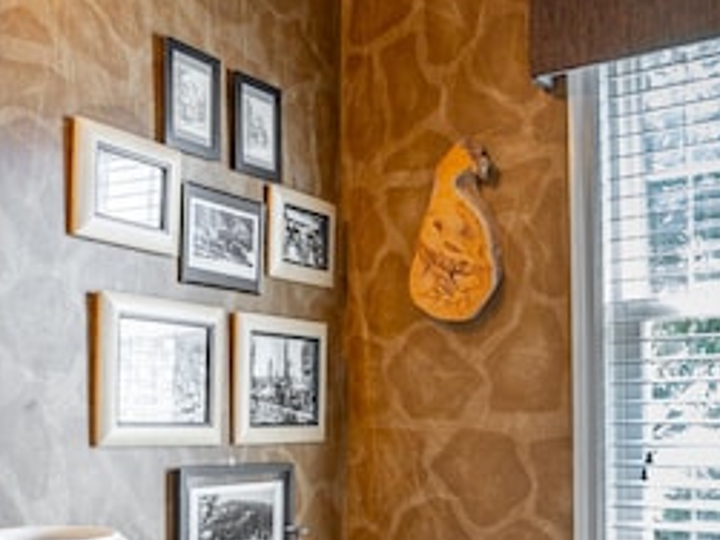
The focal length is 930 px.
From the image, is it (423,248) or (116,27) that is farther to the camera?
(423,248)

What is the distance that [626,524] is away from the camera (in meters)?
2.12

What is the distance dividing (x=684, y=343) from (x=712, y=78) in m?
0.57

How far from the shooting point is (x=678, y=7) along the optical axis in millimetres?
2118

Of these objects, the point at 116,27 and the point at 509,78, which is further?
the point at 509,78

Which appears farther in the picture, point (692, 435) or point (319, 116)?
point (319, 116)

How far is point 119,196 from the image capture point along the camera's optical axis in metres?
1.80

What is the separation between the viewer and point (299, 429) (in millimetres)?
2261

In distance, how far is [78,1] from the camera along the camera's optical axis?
1.79 m

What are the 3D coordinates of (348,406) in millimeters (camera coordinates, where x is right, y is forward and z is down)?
(-35, 2483, 367)

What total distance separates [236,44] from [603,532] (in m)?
1.39

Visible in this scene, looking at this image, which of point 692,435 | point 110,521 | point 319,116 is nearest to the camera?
point 110,521

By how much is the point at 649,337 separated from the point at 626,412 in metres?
0.17

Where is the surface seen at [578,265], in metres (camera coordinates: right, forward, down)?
(0.48, 2.21, 0.00)

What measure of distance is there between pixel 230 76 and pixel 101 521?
3.45 feet

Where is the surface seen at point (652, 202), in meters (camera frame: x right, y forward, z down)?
(0.64, 2.21, -0.14)

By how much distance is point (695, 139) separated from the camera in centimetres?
219

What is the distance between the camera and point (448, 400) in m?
2.33

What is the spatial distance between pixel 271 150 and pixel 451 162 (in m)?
0.44

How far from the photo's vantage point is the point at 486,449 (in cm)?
227

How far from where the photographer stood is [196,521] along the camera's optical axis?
6.24 ft

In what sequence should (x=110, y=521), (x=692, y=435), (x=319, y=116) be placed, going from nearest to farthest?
1. (x=110, y=521)
2. (x=692, y=435)
3. (x=319, y=116)

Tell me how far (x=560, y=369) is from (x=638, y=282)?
0.25m
